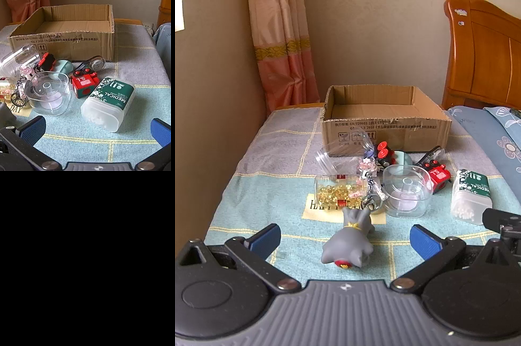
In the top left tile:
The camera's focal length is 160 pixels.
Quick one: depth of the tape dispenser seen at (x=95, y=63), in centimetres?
33.5 cm
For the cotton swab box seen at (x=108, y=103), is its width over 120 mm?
no
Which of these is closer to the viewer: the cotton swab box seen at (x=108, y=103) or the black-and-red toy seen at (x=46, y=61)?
the cotton swab box
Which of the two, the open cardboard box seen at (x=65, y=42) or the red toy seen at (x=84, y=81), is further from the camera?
the open cardboard box
